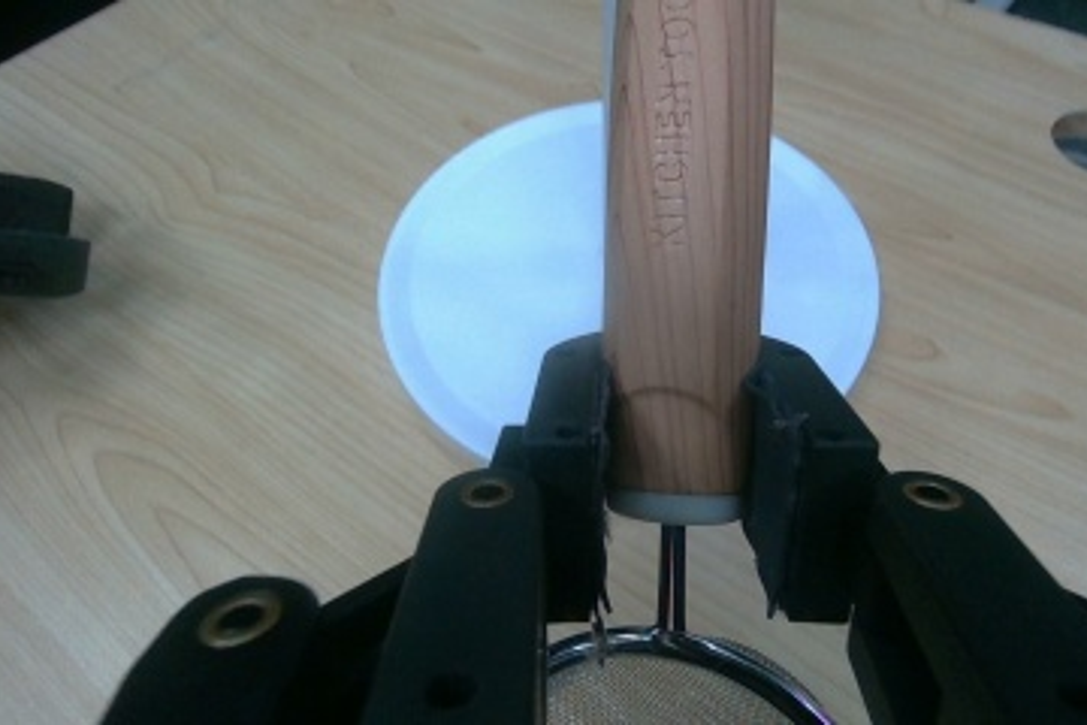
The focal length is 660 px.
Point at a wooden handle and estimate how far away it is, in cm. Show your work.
Position in the image: (689, 228)
Edge pixels: (606, 259), (763, 264)
Apparent span = √((763 − 606)² + (264 − 259)²) = 157 px
True span ≈ 2.2 cm
Distance from the camera = focal length × true span / apparent span = 660 × 2.2 / 157 = 9.2 cm
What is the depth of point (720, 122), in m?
0.088
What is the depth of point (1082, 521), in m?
0.224
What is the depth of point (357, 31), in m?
0.397
